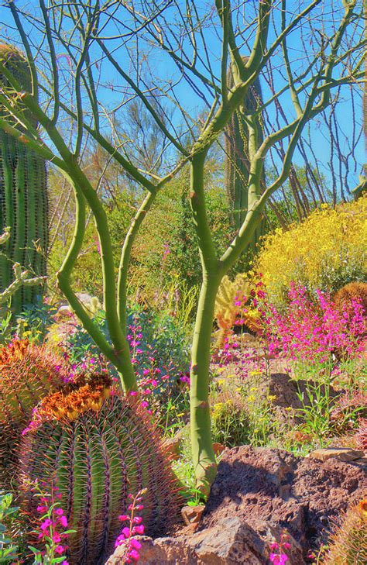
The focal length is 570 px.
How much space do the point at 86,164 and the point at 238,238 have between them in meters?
14.3

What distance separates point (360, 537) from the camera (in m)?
1.69

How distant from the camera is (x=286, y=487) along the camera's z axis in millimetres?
2264

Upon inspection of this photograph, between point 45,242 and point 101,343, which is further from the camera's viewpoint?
point 45,242

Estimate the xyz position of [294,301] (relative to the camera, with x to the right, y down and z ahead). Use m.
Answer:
(1.11, 0.19, 5.73)

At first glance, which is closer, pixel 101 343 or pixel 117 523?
pixel 117 523

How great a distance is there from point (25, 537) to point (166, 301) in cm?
545

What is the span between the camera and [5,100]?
2605 millimetres

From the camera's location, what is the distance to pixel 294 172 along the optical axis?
10398 mm

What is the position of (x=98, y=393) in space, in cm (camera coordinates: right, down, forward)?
(-31, 40, 209)

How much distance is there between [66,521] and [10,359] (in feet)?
3.02

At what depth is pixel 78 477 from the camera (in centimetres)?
196

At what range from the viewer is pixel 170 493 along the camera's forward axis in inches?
90.2

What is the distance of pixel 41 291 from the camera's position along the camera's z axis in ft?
22.6

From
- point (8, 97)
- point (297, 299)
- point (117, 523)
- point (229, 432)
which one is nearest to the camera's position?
point (117, 523)

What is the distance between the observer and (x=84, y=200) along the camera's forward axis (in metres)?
2.84

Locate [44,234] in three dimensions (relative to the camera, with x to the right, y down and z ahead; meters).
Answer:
(-1.64, -0.57, 6.76)

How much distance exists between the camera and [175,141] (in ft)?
8.73

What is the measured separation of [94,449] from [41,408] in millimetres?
296

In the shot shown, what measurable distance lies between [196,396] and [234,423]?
98 cm

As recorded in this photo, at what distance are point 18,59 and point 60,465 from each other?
576cm

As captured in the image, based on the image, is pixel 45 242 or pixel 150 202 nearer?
pixel 150 202

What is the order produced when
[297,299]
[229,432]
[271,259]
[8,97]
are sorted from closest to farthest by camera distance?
1. [8,97]
2. [229,432]
3. [297,299]
4. [271,259]
